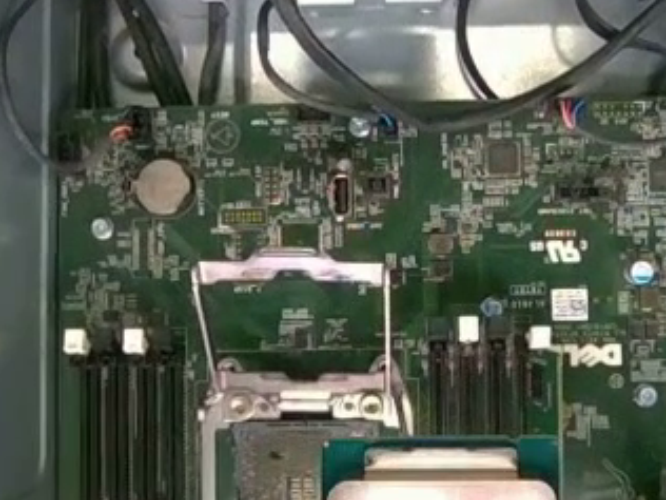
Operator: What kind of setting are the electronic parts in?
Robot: They are inside an open grey metal computer case.
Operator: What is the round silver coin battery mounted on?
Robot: the green circuit board
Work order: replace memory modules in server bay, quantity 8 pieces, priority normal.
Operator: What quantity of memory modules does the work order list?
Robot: 8 pieces
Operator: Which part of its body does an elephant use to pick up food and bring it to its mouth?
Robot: An elephant uses its trunk.
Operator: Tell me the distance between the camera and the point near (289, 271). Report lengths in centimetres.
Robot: Looks like 30.0 centimetres.
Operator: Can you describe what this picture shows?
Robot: It shows a green Dell motherboard in a metal case, with an open processor socket, memory slots, black cables along the top and a processor at the bottom edge.
